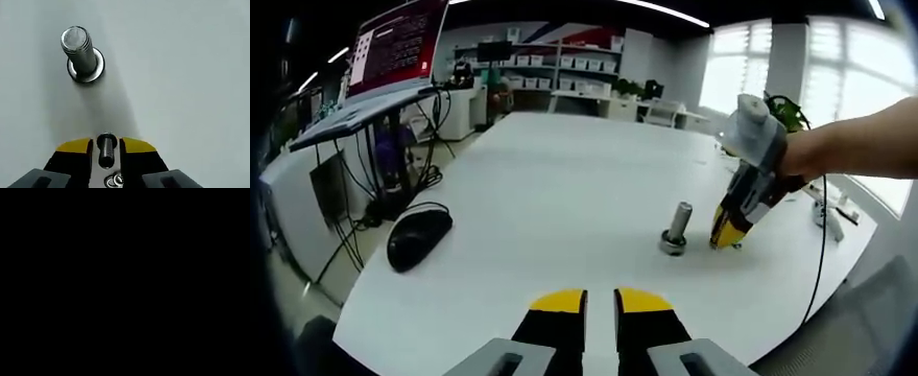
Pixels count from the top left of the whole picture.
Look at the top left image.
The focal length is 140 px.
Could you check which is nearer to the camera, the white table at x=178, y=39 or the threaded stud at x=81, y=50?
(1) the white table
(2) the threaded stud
2
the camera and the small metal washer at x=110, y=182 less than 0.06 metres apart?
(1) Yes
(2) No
2
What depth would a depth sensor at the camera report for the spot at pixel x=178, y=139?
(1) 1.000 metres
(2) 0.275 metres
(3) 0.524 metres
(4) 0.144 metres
4
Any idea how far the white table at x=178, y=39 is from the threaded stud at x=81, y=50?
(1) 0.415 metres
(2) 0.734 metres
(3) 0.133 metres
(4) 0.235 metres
3
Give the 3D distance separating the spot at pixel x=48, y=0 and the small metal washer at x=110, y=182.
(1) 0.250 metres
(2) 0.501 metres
1
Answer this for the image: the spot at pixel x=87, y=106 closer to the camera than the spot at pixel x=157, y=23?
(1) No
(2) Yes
2
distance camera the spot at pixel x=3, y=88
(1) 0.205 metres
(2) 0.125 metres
2
